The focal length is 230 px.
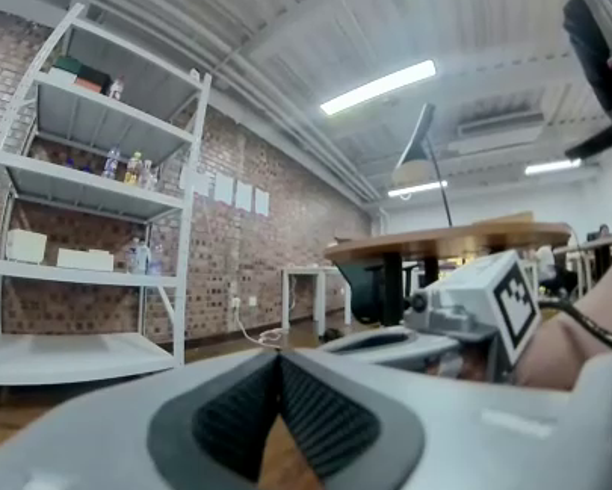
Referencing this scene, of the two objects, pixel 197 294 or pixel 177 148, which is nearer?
pixel 177 148

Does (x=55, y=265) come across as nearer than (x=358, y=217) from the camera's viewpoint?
Yes

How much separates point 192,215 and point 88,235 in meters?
0.814

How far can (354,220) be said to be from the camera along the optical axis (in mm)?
4708

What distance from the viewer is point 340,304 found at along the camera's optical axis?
3730 mm

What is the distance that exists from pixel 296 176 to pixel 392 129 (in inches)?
67.15

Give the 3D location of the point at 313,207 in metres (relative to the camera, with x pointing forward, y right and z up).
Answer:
(3.355, 0.118, 0.545)

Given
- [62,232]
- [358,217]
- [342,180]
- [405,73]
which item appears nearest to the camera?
[62,232]

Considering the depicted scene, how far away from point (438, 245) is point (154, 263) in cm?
117.3

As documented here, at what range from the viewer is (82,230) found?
38.54 inches

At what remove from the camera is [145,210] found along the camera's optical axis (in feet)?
3.781

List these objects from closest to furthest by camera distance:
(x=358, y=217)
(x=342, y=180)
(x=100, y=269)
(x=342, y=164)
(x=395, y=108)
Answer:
(x=100, y=269) < (x=395, y=108) < (x=342, y=164) < (x=342, y=180) < (x=358, y=217)

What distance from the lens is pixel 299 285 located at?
2853mm

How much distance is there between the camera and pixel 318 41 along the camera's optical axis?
1.822 metres

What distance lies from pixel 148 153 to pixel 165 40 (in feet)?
3.669

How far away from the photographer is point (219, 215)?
1.933m

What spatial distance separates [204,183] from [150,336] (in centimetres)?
131.7

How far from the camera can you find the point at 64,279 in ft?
1.812

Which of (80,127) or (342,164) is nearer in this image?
(80,127)

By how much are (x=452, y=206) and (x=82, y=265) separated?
18.900 ft

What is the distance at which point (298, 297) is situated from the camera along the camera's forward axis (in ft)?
9.179

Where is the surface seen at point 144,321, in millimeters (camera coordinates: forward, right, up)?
(1237, -1053, -528)

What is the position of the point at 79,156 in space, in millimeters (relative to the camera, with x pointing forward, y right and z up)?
(943, -1404, 567)
